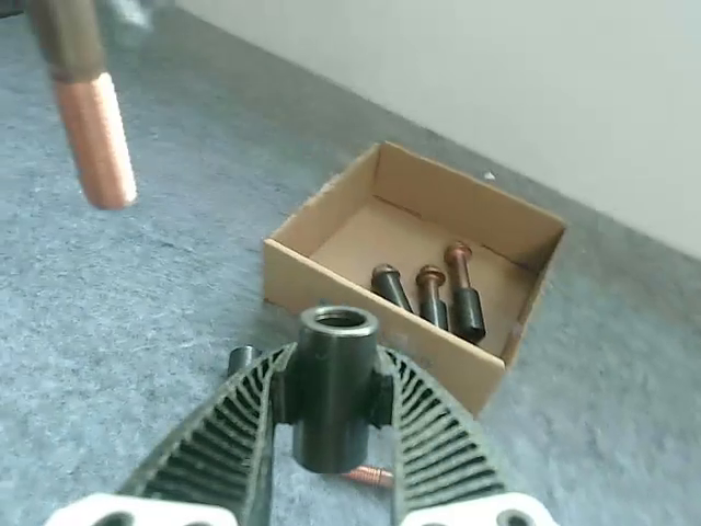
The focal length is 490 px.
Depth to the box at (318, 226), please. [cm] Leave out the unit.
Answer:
34.6
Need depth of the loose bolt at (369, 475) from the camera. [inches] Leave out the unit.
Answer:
9.6
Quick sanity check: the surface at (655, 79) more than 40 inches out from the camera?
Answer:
No
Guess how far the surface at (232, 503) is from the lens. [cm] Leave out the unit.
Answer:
7.5
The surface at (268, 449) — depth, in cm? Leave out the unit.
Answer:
9.0
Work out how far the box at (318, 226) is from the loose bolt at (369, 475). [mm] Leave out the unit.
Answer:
169
